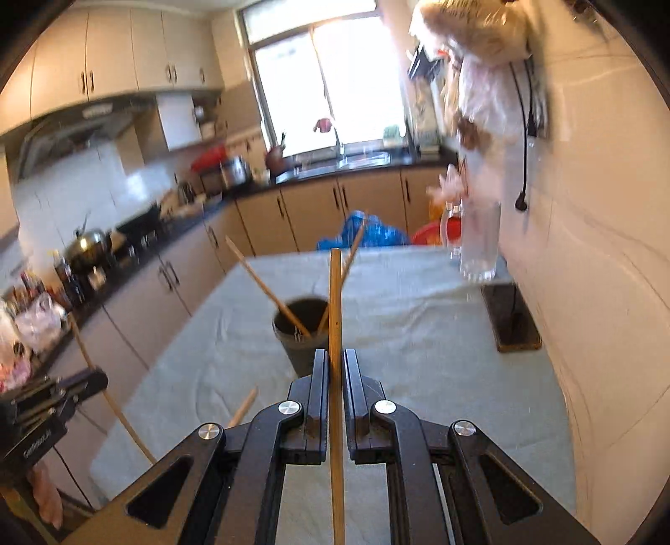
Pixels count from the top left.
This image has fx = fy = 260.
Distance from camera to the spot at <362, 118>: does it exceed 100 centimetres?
yes
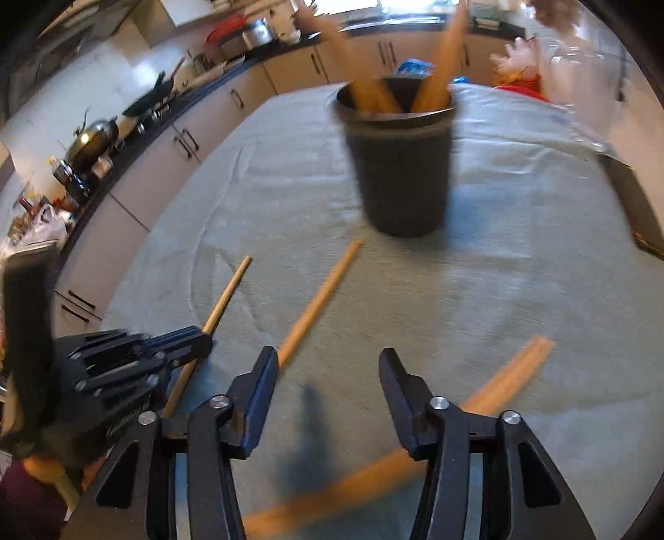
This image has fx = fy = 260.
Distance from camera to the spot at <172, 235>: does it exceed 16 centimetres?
yes
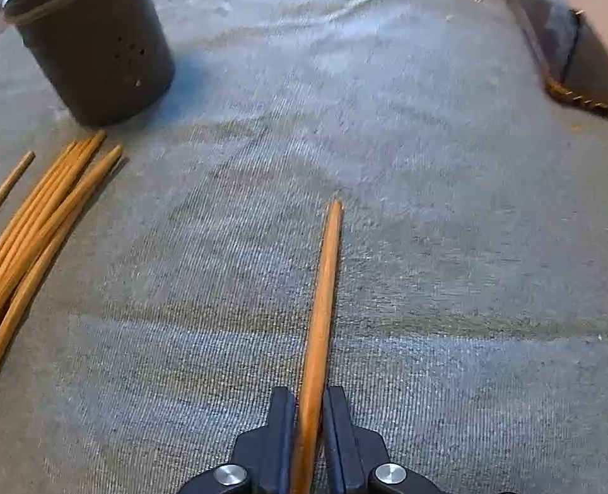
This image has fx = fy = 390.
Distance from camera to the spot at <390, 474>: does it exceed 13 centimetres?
no
